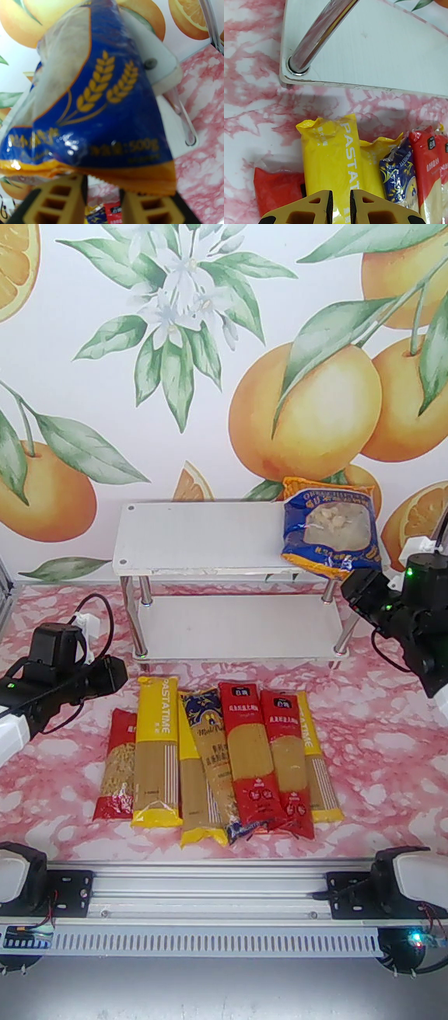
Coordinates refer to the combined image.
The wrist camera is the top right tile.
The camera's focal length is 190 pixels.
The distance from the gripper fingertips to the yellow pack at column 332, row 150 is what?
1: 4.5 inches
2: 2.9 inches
1
